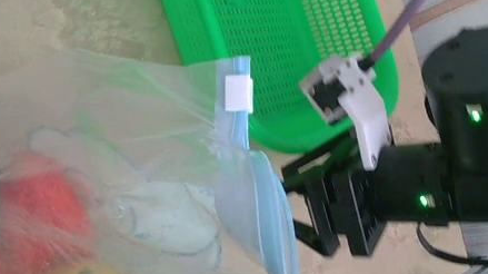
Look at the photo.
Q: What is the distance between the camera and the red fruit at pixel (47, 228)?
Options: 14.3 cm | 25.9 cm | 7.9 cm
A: 25.9 cm
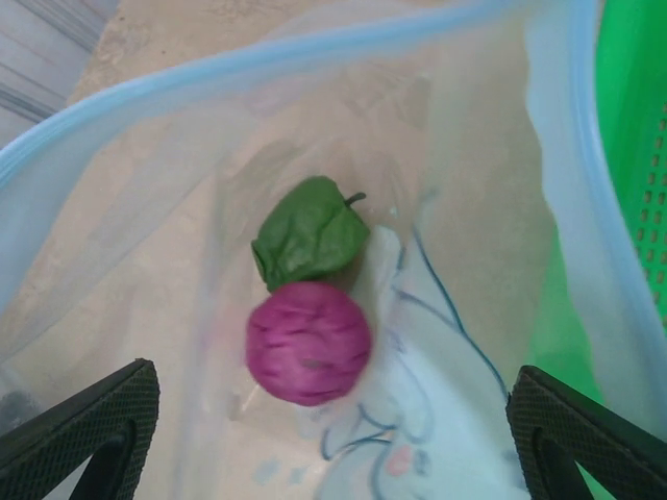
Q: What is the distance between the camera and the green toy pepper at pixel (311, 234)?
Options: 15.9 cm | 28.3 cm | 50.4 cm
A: 28.3 cm
